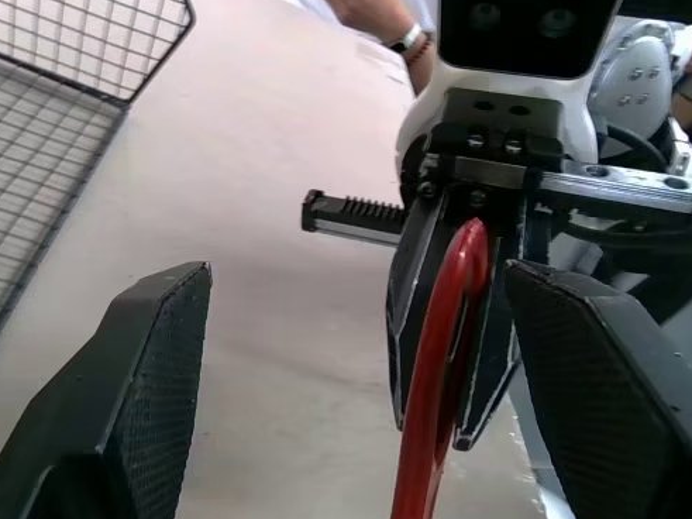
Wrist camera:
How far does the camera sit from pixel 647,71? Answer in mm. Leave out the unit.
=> 238
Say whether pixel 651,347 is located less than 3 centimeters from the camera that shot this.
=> no
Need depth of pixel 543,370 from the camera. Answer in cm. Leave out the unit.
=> 9.1
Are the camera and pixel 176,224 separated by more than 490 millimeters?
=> no
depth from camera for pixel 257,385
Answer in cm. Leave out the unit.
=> 23.0
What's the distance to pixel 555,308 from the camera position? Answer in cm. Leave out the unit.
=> 8.5
